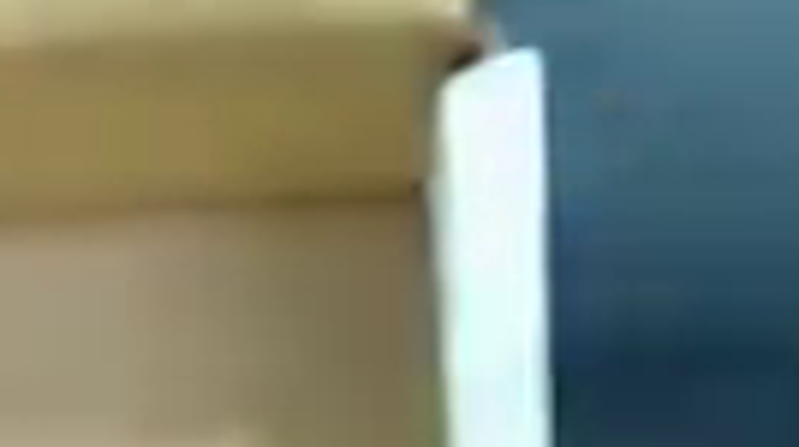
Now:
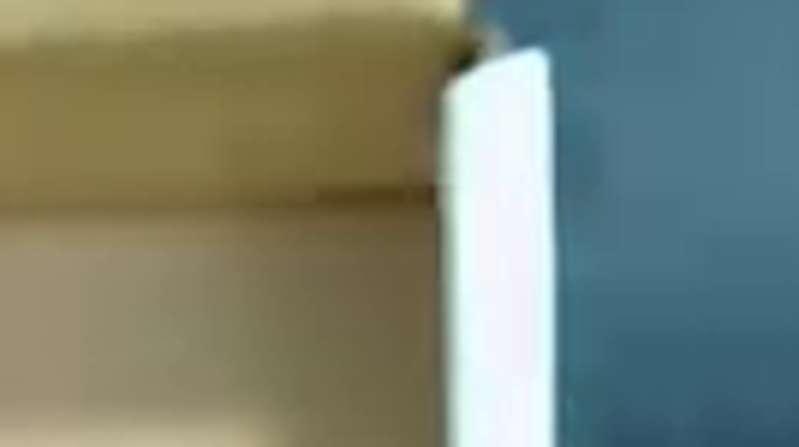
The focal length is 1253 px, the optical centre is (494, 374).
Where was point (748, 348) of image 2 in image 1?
[742, 337]
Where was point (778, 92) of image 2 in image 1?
[771, 85]
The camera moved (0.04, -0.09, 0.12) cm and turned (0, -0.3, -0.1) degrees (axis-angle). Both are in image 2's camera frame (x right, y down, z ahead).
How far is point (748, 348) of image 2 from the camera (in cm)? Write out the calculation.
In image 1: (742, 337)
Lens distortion: small
With the camera's turn undone = (742, 337) rotated by (0, 0.3, 0.1) degrees = (749, 337)
Disparity in y = 337 - 348 = -11 px
Pixels from centre = 337 - 374 = -37 px
Depth = (focal length × move down - pixels from centre × move ahead) / disparity = (1253 × (-0.09) - (-37) × 0.12) / (-11) = (-112.77 - (-4.44)) / (-11) = -108.33 / (-11) = 9.8 cm
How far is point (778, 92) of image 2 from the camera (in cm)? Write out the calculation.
In image 1: (771, 85)
Lens distortion: too large to triangulate
Estimated depth ≈ 10.7 cm
